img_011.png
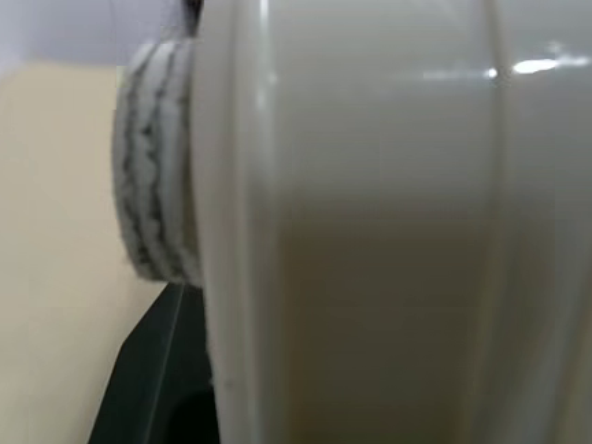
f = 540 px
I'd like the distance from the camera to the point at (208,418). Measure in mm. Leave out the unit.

63

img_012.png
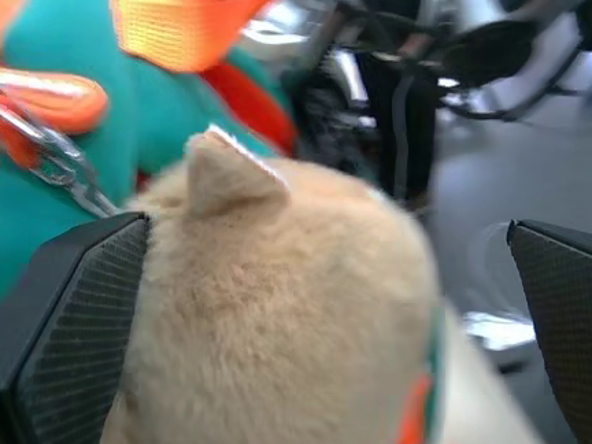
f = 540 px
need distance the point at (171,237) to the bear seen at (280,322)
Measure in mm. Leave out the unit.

25

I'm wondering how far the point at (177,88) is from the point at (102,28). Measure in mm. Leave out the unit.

25

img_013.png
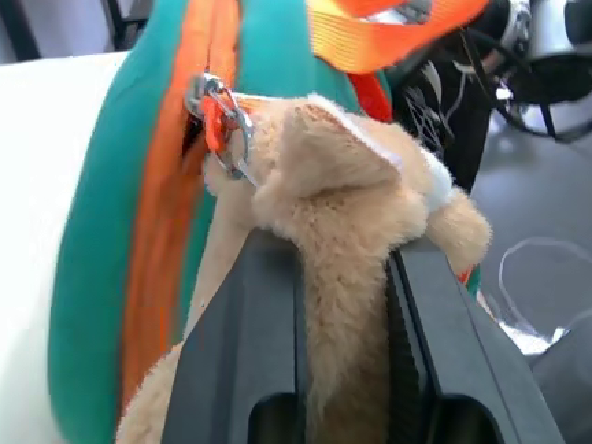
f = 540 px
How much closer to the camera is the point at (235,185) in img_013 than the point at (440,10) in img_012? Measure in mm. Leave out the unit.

231

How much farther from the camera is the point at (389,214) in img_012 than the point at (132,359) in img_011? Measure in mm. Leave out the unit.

46

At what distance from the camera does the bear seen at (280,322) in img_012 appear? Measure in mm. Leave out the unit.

96

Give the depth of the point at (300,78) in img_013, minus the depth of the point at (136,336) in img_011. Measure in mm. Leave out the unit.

70

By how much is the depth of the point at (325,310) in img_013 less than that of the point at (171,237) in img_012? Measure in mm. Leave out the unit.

22

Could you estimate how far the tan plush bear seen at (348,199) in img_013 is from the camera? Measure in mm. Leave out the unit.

81

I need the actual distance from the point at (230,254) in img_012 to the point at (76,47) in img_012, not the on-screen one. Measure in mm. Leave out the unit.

55

